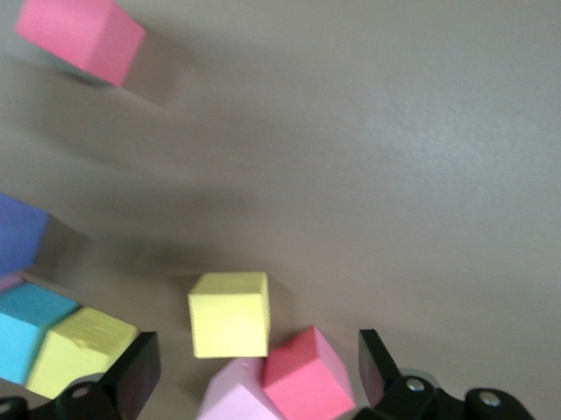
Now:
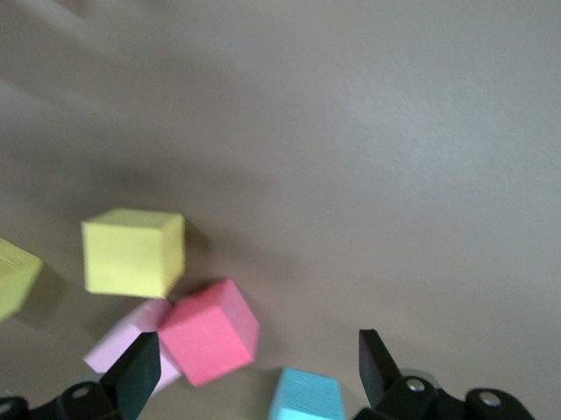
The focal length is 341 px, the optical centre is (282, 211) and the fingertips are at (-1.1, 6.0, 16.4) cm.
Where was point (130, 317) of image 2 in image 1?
[227, 374]
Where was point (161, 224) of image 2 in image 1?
[258, 287]
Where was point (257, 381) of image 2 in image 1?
out of view
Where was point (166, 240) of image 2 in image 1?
[263, 301]
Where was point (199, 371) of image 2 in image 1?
out of view
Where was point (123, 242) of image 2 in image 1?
[227, 309]
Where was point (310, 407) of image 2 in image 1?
out of view
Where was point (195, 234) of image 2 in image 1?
[277, 288]
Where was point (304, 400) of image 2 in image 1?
out of view
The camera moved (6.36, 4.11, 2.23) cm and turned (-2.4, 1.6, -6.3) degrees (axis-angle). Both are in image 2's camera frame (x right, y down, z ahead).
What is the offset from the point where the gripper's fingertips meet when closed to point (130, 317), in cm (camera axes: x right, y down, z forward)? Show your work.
Same point in image 1: (227, 374)
Lens distortion: small
Corrected for the turn = (227, 374) rotated by (2.4, -1.6, 6.3) degrees = (202, 350)
Disparity in x = 202 - 130 = 72 px
Pixels from centre = 202 - 282 = -80 px
Depth = (focal length * move right - pixels from centre * move ahead) / disparity = (341 * 6.36 - (-80) * 2.23) / 72 = (2168.76 - (-178.4)) / 72 = 2347.16 / 72 = 32.6 cm
Right of the camera: about -14.7 cm
Down from the camera: about 10.2 cm
Offset = (right, down, depth) - fingertips = (-14.7, 10.2, 32.6) - (-1.1, 6.0, 16.4) = (-13.6, 4.2, 16.2) cm
Between the fingers? no
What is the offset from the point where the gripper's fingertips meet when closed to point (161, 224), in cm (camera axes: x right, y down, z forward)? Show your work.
Same point in image 1: (258, 287)
Lens distortion: small
Corrected for the turn = (258, 287) rotated by (2.4, -1.6, 6.3) degrees = (241, 269)
Disparity in x = 241 - 161 = 80 px
Pixels from centre = 241 - 282 = -41 px
Depth = (focal length * move right - pixels from centre * move ahead) / disparity = (341 * 6.36 - (-41) * 2.23) / 80 = (2168.76 - (-91.43)) / 80 = 2260.19 / 80 = 28.3 cm
Right of the camera = (x - centre x) * depth / focal length = (161 - 282) * 28.3 / 341 = -10.0 cm
Down from the camera = (y - centre y) * depth / focal length = (224 - 211) * 28.3 / 341 = 1.1 cm
Offset = (right, down, depth) - fingertips = (-10.0, 1.1, 28.3) - (-1.1, 6.0, 16.4) = (-8.9, -4.9, 11.9) cm
Between the fingers? no
